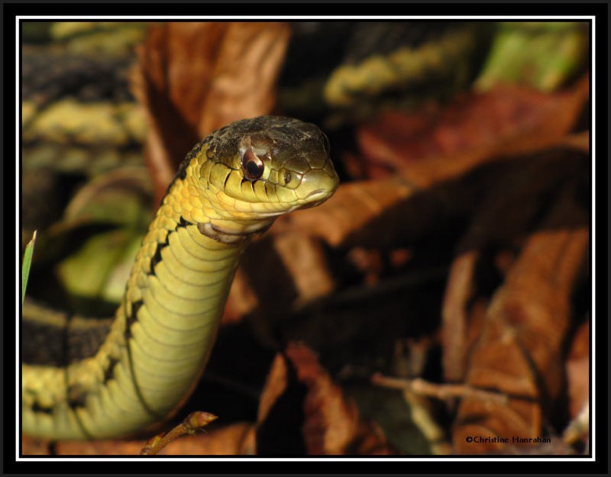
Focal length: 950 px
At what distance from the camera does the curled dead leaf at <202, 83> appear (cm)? 20
